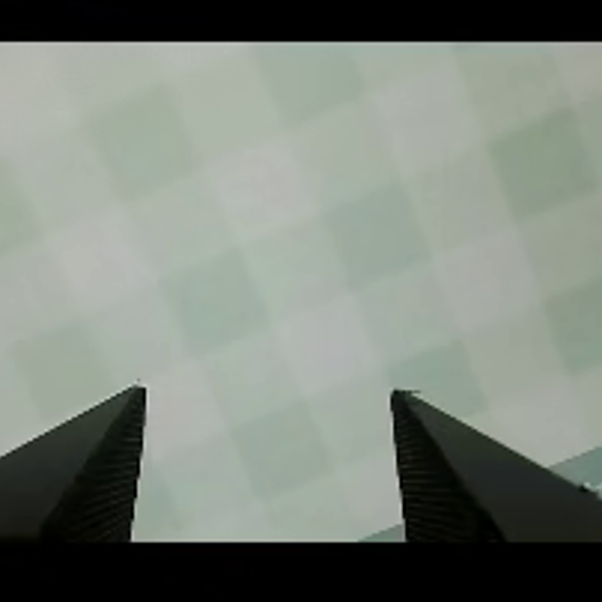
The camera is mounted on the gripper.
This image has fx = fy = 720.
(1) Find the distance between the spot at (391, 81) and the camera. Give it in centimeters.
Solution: 31.2
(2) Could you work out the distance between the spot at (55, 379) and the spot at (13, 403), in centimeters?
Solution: 2.4
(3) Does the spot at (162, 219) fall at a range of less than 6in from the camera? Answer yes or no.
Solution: No
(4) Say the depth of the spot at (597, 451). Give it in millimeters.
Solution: 351
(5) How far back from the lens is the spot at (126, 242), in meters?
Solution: 0.322
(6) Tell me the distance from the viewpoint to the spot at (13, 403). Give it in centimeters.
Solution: 33.6
